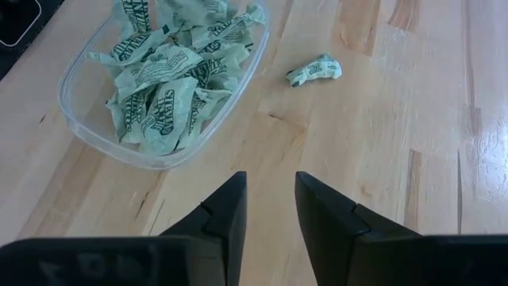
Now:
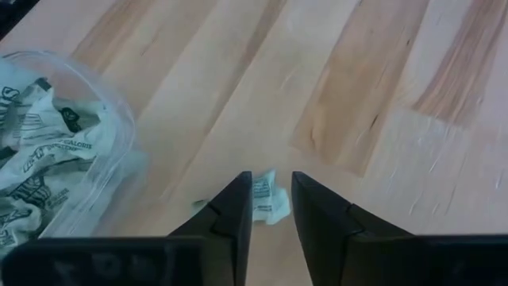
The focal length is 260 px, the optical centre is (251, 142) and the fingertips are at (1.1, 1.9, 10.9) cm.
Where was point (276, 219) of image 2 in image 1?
[337, 75]
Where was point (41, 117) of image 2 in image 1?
[219, 5]
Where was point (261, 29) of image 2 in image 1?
out of view
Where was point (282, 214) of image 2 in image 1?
[339, 73]
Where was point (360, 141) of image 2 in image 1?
[366, 39]
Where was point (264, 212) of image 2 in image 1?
[332, 69]
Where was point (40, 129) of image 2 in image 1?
[217, 12]
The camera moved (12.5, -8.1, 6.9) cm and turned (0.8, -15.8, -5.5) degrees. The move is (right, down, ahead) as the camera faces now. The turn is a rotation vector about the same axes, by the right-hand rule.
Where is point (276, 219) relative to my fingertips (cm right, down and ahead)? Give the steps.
Match in image 1: (337, 75)
Lens distortion: small
Without the rotation = (337, 75) rotated by (-0.8, 15.8, 5.5) degrees = (434, 83)
Parallax in x = 434 - 276 = 158 px
Pixels from centre = 434 - 251 = 183 px
Depth = (focal length × move right - pixels from centre × move ahead) / parallax = (260 × 12.5 - 183 × 6.9) / 158 = (3250 - 1262.7) / 158 = 1987.3 / 158 = 12.6 cm
Right of the camera = (x - centre x) × depth / focal length = (276 - 251) × 12.6 / 260 = 1.2 cm
Down from the camera = (y - centre y) × depth / focal length = (219 - 142) × 12.6 / 260 = 3.7 cm
From the fingertips = (right, down, depth) - fingertips = (1.2, 3.7, 12.6) - (1.1, 1.9, 10.9) = (0.1, 1.8, 1.7) cm
Is that point where the fingertips would close? no
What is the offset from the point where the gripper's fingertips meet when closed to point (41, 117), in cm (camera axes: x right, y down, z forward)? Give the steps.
Match in image 1: (219, 5)
Lens distortion: small
Without the rotation = (219, 5) rotated by (-0.8, 15.8, 5.5) degrees = (304, 9)
Parallax in x = 304 - 41 = 263 px
Pixels from centre = 304 - 251 = 53 px
Depth = (focal length × move right - pixels from centre × move ahead) / parallax = (260 × 12.5 - 53 × 6.9) / 263 = (3250 - 365.7) / 263 = 2884.3 / 263 = 11.0 cm
Right of the camera = (x - centre x) × depth / focal length = (41 - 251) × 11.0 / 260 = -8.9 cm
Down from the camera = (y - centre y) × depth / focal length = (117 - 142) × 11.0 / 260 = -1.1 cm
From the fingertips = (right, down, depth) - fingertips = (-8.9, -1.1, 11.0) - (1.1, 1.9, 10.9) = (-10.0, -3.0, 0.1) cm
Is that point where the fingertips would close? no
